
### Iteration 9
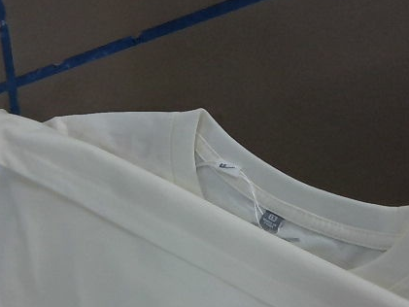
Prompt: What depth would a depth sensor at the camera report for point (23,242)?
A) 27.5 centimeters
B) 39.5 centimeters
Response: B) 39.5 centimeters

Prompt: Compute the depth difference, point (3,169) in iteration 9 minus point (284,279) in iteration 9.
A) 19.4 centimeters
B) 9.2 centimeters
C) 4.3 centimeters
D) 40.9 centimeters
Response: B) 9.2 centimeters

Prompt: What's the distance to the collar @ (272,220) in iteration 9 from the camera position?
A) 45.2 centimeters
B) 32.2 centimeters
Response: B) 32.2 centimeters


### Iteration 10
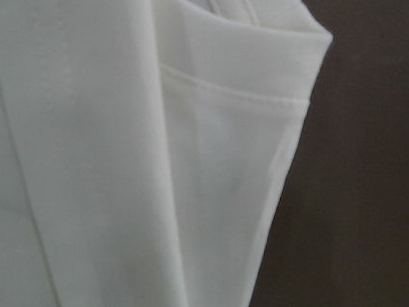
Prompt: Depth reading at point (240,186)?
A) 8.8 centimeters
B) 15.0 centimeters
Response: B) 15.0 centimeters

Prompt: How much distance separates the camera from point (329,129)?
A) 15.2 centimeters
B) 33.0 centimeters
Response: A) 15.2 centimeters

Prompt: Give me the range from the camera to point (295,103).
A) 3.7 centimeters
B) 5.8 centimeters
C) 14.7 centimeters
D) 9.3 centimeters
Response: C) 14.7 centimeters

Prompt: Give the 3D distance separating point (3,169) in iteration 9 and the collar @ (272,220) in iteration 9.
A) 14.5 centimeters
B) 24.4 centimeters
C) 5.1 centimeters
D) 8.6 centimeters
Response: B) 24.4 centimeters

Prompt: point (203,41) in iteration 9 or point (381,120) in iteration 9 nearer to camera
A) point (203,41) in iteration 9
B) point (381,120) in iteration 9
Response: B) point (381,120) in iteration 9

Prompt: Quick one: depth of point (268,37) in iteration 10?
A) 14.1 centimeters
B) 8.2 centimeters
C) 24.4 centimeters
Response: A) 14.1 centimeters

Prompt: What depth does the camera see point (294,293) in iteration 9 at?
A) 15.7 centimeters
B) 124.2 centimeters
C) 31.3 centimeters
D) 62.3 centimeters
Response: C) 31.3 centimeters

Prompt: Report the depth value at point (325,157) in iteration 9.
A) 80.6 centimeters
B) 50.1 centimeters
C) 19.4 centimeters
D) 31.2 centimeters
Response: D) 31.2 centimeters

